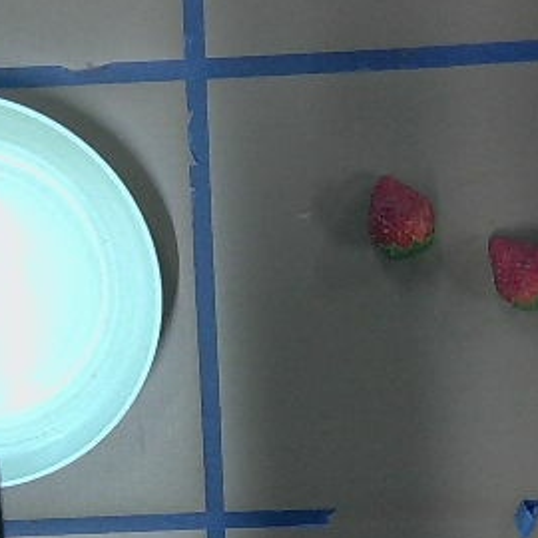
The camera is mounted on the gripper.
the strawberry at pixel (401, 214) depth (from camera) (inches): 17
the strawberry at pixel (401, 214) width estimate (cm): 3
